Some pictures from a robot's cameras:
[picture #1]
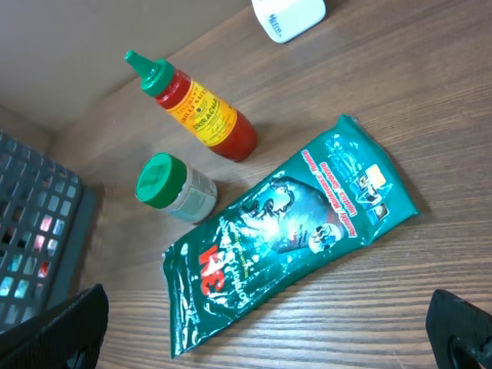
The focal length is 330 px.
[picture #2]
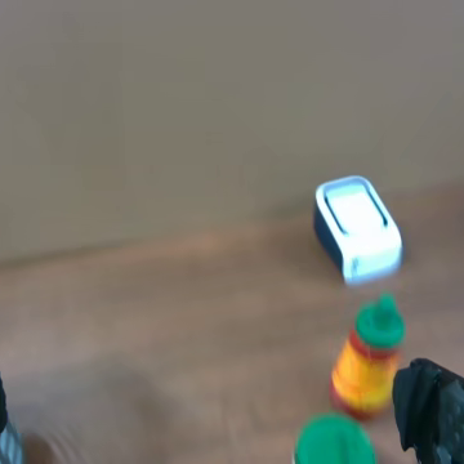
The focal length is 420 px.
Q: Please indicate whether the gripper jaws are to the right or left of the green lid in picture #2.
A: Left
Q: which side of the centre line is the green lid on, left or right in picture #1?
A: Left
